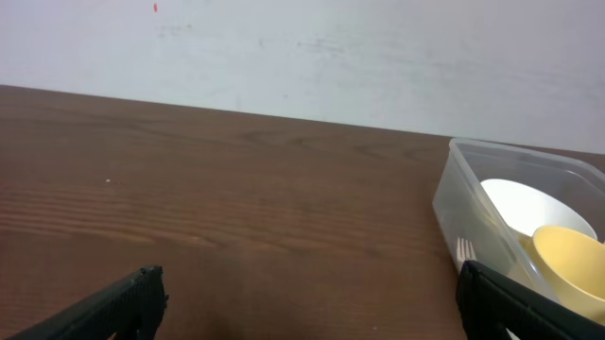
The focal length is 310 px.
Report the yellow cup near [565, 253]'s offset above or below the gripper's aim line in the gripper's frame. down 11.0 cm
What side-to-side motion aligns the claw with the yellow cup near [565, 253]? right 22.9 cm
